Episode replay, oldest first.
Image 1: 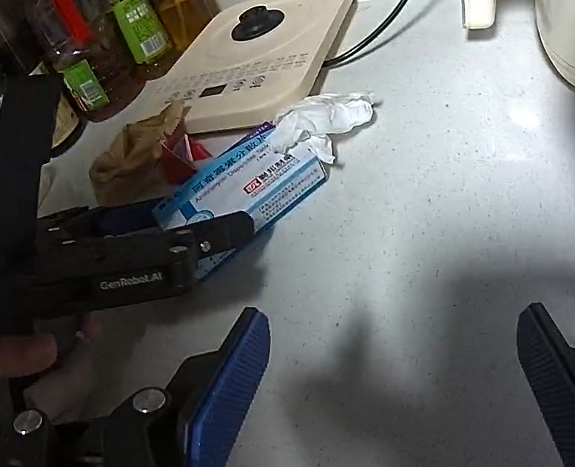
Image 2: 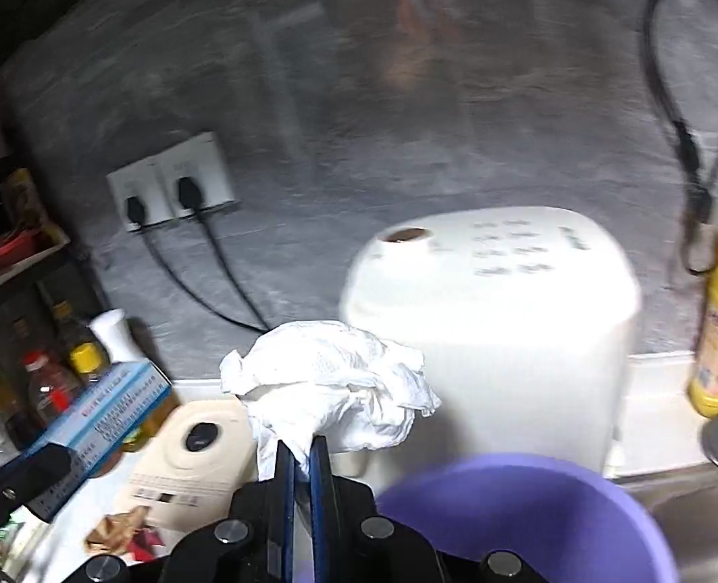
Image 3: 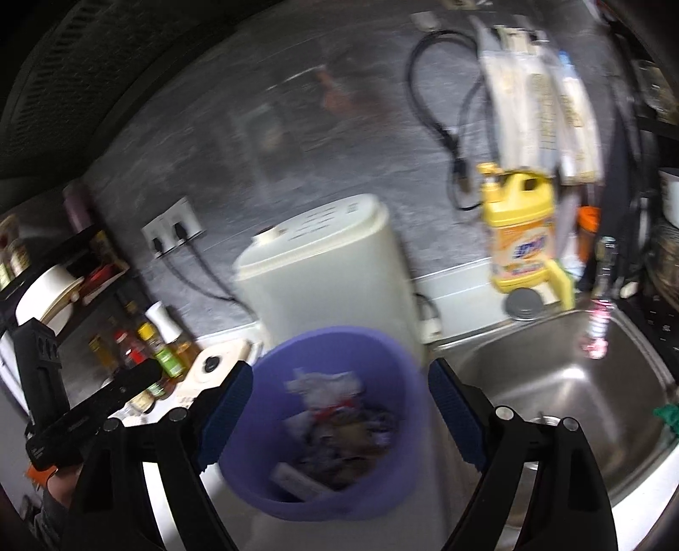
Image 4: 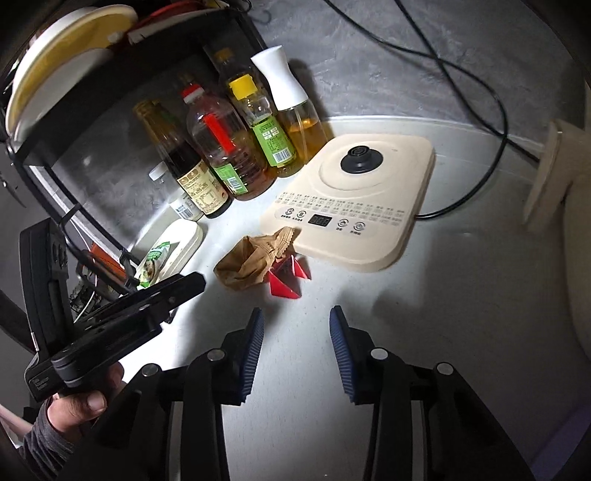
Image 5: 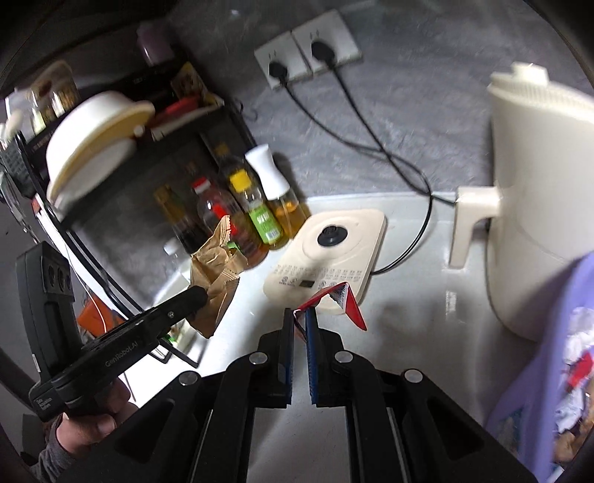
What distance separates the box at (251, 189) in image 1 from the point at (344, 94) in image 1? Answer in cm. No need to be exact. 12 cm
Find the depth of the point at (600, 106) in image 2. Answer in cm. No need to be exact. Depth: 33 cm.
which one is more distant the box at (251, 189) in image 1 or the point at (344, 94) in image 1 Farther: the point at (344, 94) in image 1
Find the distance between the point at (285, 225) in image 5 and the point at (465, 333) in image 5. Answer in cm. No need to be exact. Just about 39 cm.
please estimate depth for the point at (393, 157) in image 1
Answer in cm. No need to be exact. I'd say 28 cm.
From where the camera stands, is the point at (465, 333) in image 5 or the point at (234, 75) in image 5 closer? The point at (465, 333) in image 5 is in front.
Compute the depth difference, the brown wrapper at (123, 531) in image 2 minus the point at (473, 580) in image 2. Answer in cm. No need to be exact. 30 cm, approximately.
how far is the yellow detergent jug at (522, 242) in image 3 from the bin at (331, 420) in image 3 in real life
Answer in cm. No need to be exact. ~41 cm
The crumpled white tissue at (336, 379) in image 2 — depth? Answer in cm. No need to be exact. The depth is 13 cm.
